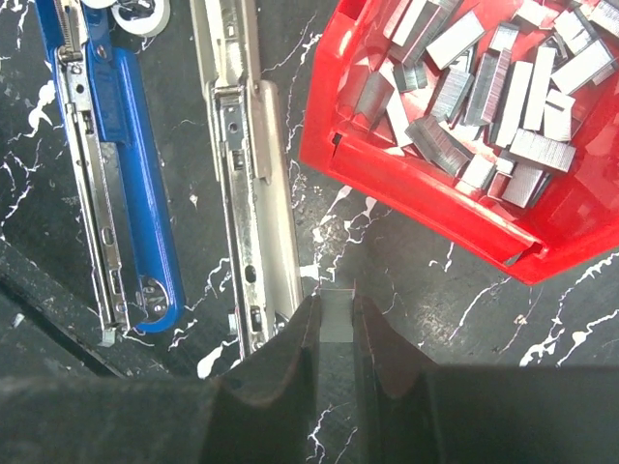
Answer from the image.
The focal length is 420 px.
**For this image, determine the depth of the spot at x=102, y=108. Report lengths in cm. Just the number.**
20.7

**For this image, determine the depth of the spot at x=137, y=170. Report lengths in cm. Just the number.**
22.8

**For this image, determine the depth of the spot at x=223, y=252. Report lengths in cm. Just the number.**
23.7

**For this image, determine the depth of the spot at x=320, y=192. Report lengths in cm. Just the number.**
22.1

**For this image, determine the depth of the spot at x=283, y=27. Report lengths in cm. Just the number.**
20.8

